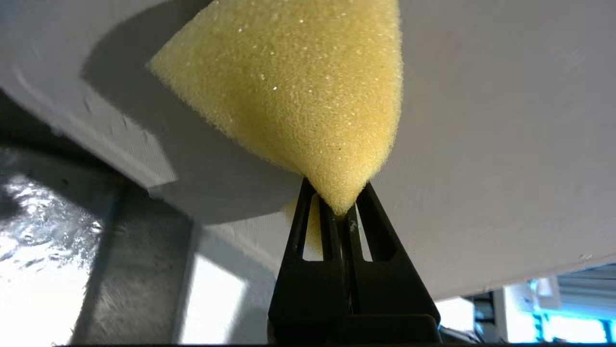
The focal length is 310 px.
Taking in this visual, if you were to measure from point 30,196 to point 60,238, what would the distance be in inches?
2.30

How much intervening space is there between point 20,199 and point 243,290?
0.28 meters

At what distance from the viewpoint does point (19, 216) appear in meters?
0.35

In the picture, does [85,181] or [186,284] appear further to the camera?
[85,181]

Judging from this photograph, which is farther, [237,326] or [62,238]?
[62,238]

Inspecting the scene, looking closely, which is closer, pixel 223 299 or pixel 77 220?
pixel 223 299

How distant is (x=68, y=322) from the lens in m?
0.36

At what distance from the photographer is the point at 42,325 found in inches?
13.87

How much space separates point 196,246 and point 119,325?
0.21 metres

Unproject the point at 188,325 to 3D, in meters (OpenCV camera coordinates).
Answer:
(-0.103, 0.127, 0.269)

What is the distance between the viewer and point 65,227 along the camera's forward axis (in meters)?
0.38

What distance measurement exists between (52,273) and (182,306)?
0.702ft

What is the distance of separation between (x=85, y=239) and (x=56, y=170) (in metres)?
0.09

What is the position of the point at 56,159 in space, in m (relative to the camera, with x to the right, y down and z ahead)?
(-0.306, -0.023, 0.377)

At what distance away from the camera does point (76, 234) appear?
1.257 feet

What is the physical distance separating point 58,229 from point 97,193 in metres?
0.06

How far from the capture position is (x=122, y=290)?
40.4 cm

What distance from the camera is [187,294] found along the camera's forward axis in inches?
10.75

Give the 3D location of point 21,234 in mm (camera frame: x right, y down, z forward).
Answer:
(-323, 64, 350)

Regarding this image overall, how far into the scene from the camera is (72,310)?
36.9cm

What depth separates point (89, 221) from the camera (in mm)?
393
